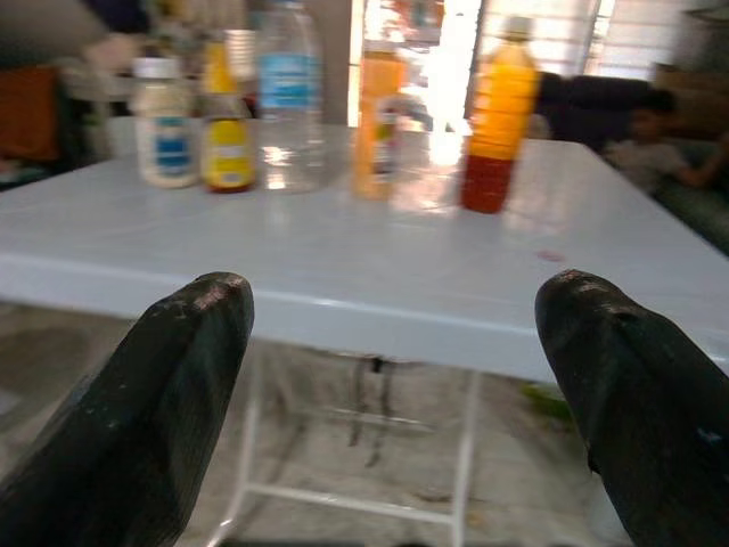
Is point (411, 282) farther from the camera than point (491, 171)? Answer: No.
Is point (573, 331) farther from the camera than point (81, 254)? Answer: No.
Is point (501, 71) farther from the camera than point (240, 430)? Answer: No.
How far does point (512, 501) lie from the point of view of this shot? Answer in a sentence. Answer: It's roughly 0.955 m from the lens.
